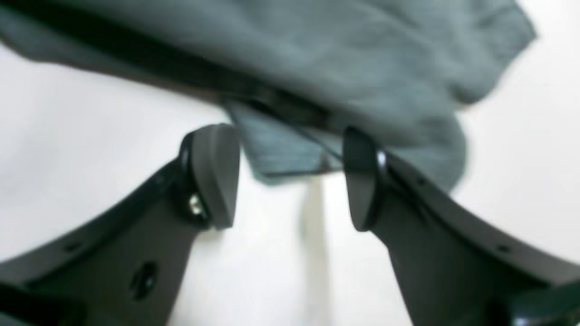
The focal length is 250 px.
Which is nearest the camera out of the spot at (540, 173) and the spot at (321, 98)?
The spot at (321, 98).
What distance is the spot at (567, 219) from the camera at? In millimeters, please.
About 225 mm.
From where the camera is, is the spot at (558, 61) the more distant one compared to the spot at (18, 98)? Return a boolean.
True
Determine whether the spot at (145, 234) is positioned at a distance of less than 50 mm from the camera. Return a boolean.
False
distance from camera to the spot at (245, 112)? In millimeters, please.
About 140 mm.
